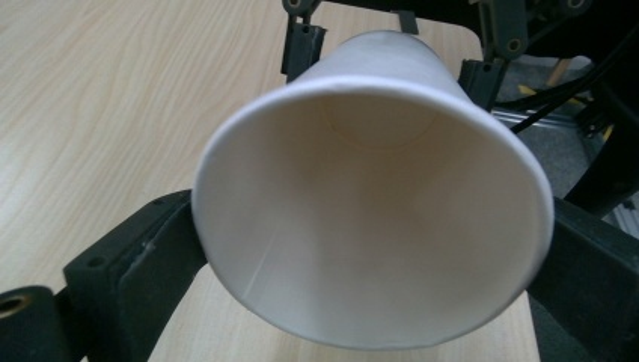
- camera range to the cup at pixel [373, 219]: 0.119 m
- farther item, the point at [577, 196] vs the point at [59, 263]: the point at [577, 196]
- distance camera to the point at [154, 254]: 0.068 m
